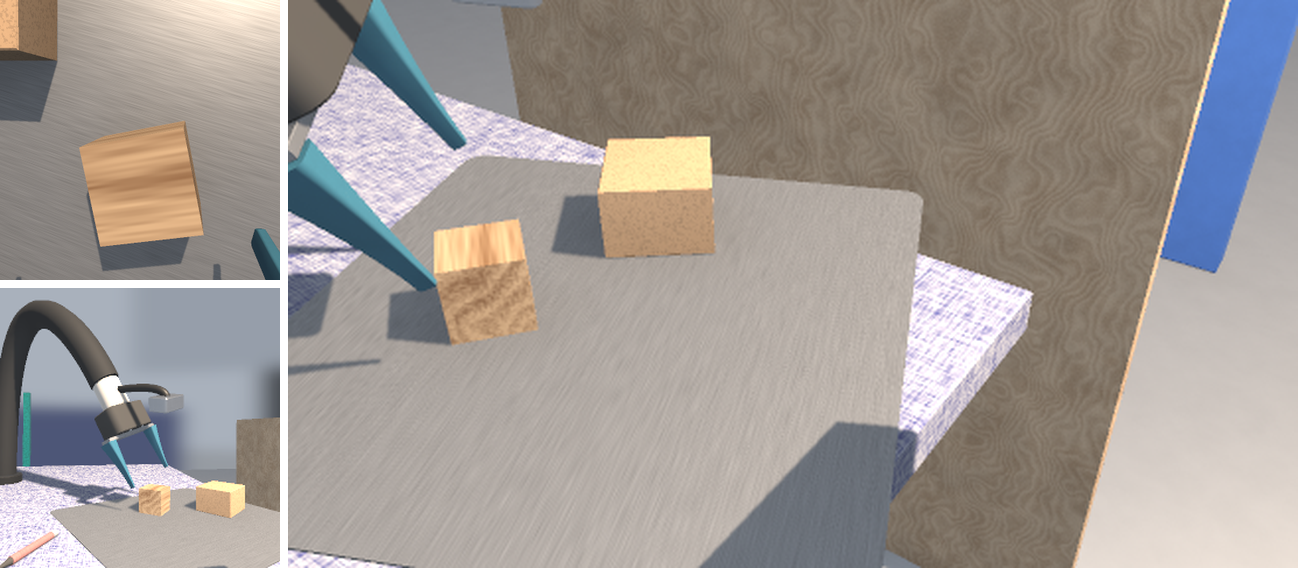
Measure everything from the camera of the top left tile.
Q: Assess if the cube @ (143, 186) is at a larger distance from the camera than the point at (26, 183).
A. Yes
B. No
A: B. No
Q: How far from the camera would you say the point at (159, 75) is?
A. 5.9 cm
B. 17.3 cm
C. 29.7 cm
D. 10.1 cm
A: B. 17.3 cm
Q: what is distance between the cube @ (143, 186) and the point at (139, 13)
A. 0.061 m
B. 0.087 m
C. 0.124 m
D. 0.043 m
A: B. 0.087 m
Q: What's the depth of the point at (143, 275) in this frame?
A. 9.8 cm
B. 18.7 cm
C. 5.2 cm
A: B. 18.7 cm
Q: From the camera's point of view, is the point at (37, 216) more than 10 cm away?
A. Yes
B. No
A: A. Yes
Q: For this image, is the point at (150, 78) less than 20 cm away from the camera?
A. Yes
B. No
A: A. Yes
